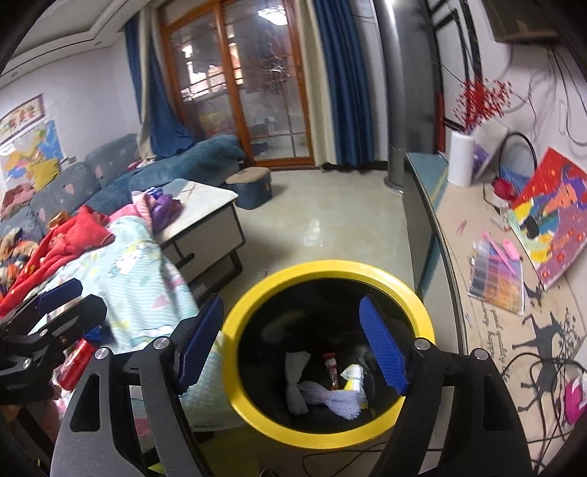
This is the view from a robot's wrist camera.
Behind the coffee table @ x=206, y=220, at a greater camera distance, sits the round stool @ x=250, y=184, by 70.0 cm.
Behind the small red-topped packet @ x=332, y=367, at a greater camera distance, sits the TV cabinet @ x=433, y=206, by 13.6 cm.
Behind the white vase @ x=460, y=158, at a greater camera distance, sits the point at x=178, y=73, by 135.8 cm.
Behind the point at x=398, y=246, at a greater camera distance, sits the blue sofa @ x=110, y=176, by 93.1 cm.
Behind the point at x=207, y=338, at a greater camera distance, sits the point at x=312, y=235, by 120.0 cm.
